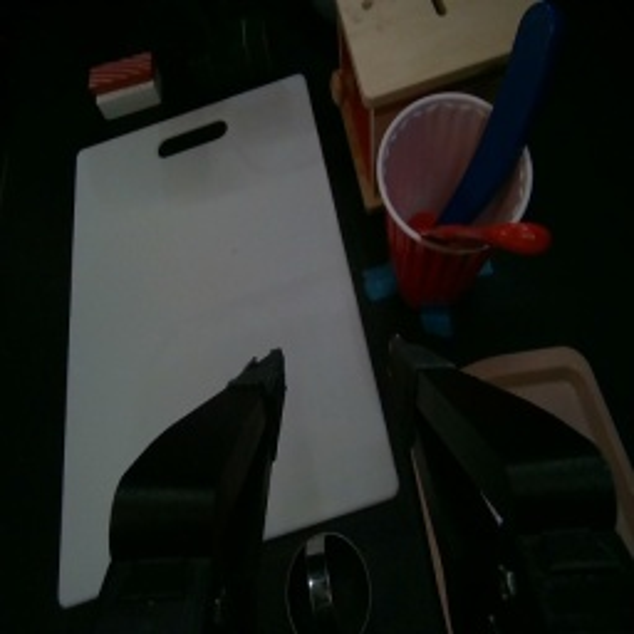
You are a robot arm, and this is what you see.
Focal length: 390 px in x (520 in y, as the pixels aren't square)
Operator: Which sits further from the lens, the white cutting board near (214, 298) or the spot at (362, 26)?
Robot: The white cutting board near (214, 298).
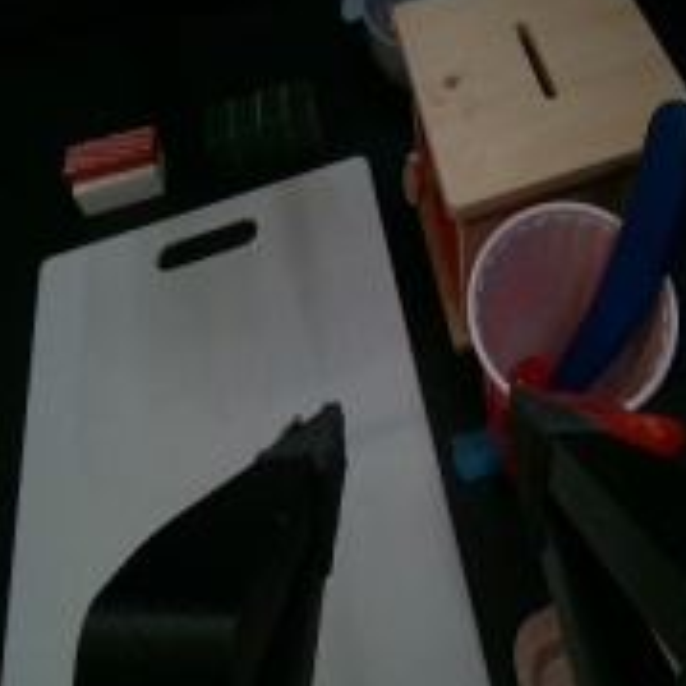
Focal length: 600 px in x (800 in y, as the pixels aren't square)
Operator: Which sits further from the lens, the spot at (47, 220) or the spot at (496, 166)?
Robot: The spot at (47, 220).
